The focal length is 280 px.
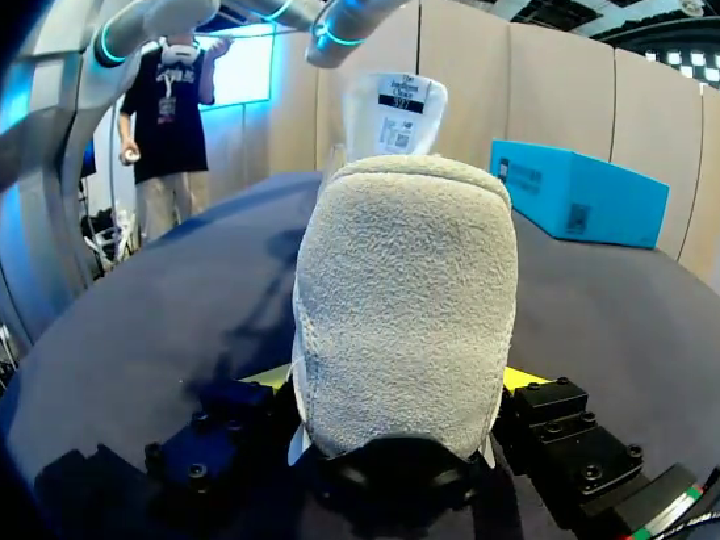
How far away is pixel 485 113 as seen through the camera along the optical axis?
4.719 ft

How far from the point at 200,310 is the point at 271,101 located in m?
2.01

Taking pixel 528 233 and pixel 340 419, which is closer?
pixel 340 419

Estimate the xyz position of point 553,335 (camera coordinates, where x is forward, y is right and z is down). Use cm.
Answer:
(17.0, 14.6, 5.2)

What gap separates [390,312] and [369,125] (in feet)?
0.51

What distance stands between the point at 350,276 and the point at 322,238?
0.01 m

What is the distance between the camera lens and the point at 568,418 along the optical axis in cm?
5.8

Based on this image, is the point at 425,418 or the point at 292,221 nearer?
the point at 425,418

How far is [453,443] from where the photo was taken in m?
0.06

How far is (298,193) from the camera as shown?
22.98 inches

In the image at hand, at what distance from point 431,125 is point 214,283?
0.779 feet

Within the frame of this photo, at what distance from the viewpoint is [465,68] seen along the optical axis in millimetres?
1289

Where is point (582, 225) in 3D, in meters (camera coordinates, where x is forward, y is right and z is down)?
(0.329, 0.348, -0.070)

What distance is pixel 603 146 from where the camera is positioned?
1.19 m

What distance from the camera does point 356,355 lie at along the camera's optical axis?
7.1cm

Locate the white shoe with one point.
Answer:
(402, 281)

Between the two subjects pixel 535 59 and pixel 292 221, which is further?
pixel 535 59

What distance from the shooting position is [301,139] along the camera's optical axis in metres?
1.86
